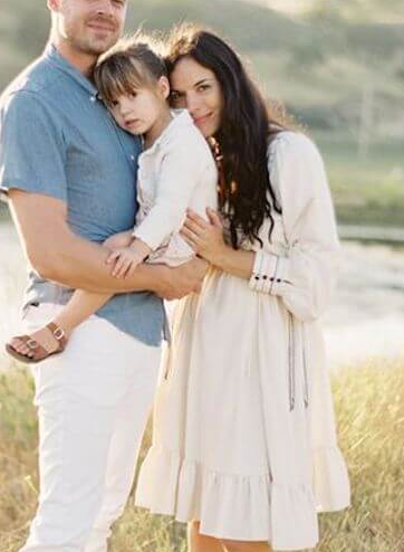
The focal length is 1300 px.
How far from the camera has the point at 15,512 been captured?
552 centimetres

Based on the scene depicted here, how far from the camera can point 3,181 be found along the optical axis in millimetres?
3287

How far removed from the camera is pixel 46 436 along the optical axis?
11.2 feet

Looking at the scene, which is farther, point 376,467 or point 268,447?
point 376,467

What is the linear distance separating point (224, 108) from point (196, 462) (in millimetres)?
1003

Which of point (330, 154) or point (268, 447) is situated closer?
point (268, 447)

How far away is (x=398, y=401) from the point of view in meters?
6.77

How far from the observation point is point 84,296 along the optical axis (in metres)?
3.36

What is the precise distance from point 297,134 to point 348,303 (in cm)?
1392

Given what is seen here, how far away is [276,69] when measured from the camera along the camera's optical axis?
161 feet

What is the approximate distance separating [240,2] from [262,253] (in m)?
52.6

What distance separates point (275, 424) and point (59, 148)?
98cm

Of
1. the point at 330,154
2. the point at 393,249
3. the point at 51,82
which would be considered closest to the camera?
the point at 51,82

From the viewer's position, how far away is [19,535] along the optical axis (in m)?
5.17

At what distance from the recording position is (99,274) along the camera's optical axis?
331 centimetres

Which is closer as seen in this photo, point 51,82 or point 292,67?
point 51,82

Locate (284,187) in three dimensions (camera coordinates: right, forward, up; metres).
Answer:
(0.23, 3.60, 0.24)

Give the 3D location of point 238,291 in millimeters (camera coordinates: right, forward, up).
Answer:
(102, 3673, -42)

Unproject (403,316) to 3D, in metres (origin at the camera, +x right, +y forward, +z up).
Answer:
(2.55, 16.65, -0.52)

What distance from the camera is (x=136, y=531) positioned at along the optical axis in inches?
199

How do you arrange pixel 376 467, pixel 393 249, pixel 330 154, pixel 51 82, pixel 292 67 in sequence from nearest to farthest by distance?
pixel 51 82 → pixel 376 467 → pixel 393 249 → pixel 330 154 → pixel 292 67

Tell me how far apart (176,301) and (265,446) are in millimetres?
507

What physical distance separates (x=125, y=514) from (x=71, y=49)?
7.52 feet
